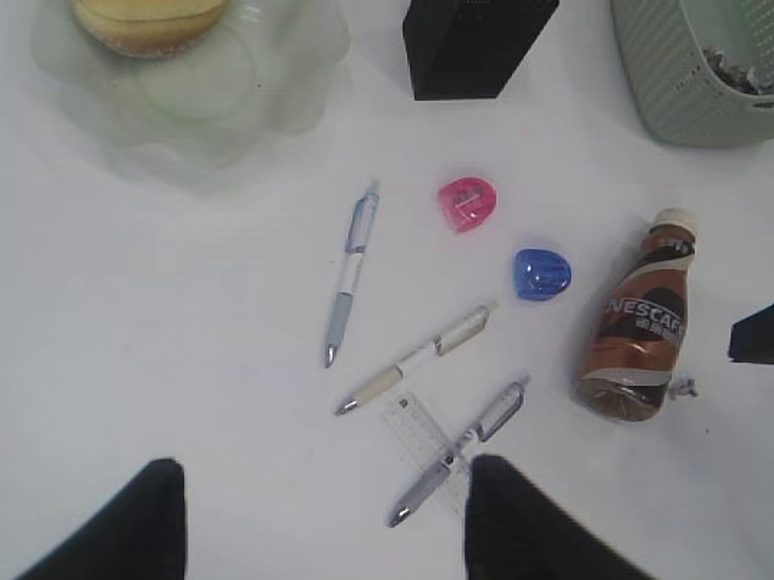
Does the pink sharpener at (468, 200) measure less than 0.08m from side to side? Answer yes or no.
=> Yes.
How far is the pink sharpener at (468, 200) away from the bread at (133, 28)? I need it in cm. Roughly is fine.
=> It comes to 27cm.
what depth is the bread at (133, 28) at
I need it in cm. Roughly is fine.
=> Somewhere near 49cm.
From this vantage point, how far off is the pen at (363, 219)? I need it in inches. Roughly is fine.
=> The camera is 21in from the pen at (363, 219).
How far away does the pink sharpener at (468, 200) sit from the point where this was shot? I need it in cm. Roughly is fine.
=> Roughly 53cm.
